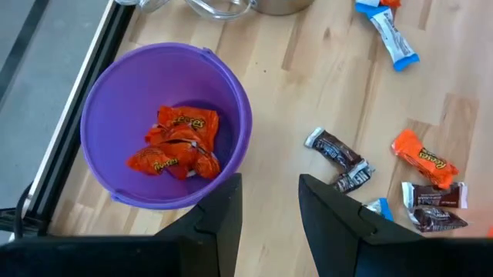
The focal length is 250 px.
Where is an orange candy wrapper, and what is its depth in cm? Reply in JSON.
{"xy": [432, 165], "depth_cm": 29.4}
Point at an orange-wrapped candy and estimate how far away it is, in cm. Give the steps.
Position in the image: (173, 116)
Edge pixels: (158, 118), (217, 132)
Span in the image = √((217 − 158)² + (132 − 118)²) = 61 px
Actual span ≈ 7.7 cm
Distance from the camera = focal length × actual span / span in the image = 250 × 7.7 / 61 = 31.6 cm
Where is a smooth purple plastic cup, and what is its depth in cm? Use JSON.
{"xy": [170, 74], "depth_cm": 27.0}
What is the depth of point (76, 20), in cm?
129.0
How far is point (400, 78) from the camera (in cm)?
33.1
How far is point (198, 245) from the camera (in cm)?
4.4
